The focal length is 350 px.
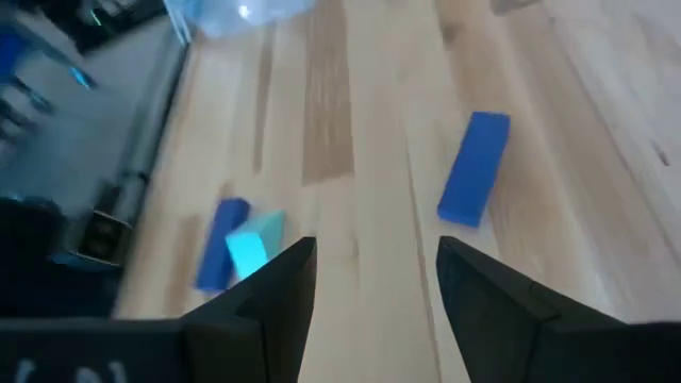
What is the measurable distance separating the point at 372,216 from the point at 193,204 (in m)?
0.195

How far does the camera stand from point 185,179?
14.51 inches

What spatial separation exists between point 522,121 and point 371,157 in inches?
4.32

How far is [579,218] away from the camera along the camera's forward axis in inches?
7.65

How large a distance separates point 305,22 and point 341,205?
0.845 ft

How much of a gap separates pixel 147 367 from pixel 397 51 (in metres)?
0.327

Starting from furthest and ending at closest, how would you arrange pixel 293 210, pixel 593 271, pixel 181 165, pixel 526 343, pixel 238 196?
pixel 181 165, pixel 238 196, pixel 293 210, pixel 593 271, pixel 526 343

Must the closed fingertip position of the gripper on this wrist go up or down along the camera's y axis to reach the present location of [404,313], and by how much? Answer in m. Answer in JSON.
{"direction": "down", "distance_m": 0.054}

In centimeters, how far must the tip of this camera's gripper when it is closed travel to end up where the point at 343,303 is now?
13.4

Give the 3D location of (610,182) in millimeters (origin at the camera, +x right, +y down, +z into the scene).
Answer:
(151, -7, 196)

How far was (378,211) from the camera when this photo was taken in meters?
0.251

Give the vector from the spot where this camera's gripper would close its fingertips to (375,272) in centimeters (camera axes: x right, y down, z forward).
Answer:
(1.0, 3.4, 12.2)

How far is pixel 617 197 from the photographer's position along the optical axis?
19.1 cm

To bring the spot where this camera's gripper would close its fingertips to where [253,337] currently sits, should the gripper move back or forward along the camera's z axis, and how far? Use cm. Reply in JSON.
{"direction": "back", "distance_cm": 5.5}

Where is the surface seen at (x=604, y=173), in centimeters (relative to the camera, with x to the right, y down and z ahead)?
(15.1, -1.2, 19.9)

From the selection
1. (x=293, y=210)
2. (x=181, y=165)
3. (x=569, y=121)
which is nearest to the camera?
(x=569, y=121)

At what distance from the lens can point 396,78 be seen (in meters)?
0.305

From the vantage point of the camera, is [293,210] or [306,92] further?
[306,92]

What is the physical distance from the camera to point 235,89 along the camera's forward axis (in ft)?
1.331

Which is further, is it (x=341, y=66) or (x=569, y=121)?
(x=341, y=66)

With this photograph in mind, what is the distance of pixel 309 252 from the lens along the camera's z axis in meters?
0.093

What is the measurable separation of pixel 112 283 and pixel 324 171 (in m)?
0.237

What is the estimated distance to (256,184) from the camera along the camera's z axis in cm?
31.8

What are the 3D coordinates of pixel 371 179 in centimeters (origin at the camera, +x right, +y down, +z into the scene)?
(2.1, -1.1, 26.7)

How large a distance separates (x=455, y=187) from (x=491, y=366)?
0.155 meters

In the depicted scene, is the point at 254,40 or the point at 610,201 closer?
the point at 610,201

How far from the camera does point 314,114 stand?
1.076ft
